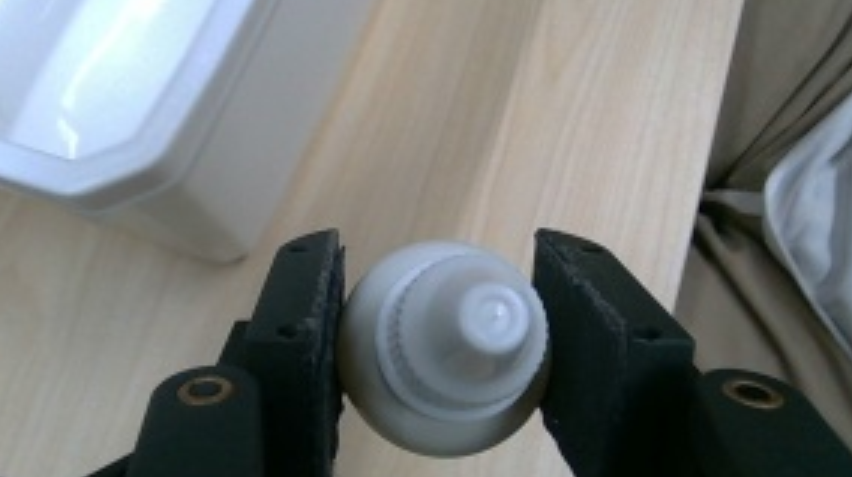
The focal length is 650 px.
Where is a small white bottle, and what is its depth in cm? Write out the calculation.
Location: (445, 328)
Edge pixels: (340, 349), (544, 349)
Apparent span = 544 - 340 = 204 px
Real span ≈ 2.7 cm
Depth = focal length × real span / apparent span = 650 × 2.7 / 204 = 8.6 cm
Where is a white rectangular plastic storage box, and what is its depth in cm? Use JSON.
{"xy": [91, 31], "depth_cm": 28.2}
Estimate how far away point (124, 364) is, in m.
0.25
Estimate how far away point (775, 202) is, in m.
0.34
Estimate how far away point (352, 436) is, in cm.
24.0
